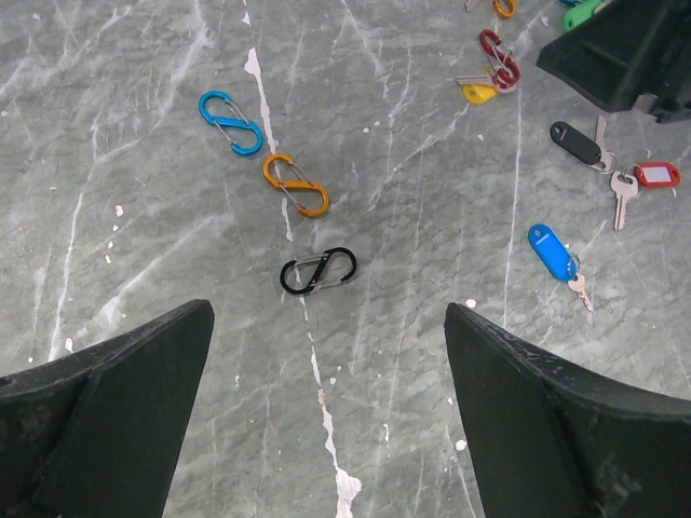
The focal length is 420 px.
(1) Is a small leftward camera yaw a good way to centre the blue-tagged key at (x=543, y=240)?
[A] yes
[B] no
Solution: B
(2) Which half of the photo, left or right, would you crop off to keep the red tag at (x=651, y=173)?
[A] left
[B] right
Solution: A
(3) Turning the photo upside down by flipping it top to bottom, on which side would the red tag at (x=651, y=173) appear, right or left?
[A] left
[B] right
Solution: B
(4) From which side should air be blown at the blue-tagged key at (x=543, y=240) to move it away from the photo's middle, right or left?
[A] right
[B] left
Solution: B
